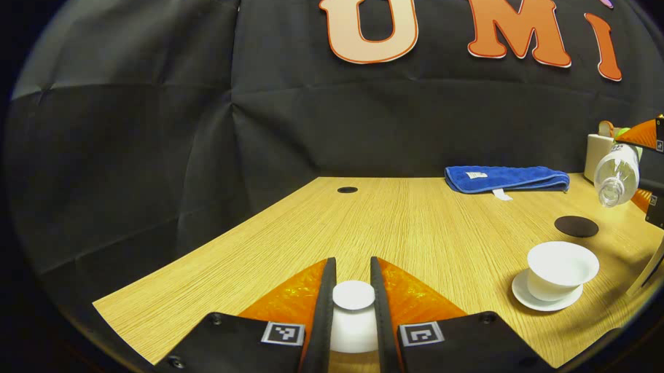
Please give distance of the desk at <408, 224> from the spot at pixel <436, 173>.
343mm.
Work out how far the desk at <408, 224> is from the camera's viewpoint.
417mm.
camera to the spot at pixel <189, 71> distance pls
493mm.
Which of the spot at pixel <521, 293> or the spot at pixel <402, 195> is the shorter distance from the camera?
The spot at pixel <521, 293>.
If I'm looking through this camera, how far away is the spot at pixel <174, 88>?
465mm.
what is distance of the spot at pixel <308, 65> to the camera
654mm.
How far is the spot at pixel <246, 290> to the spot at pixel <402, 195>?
460mm.
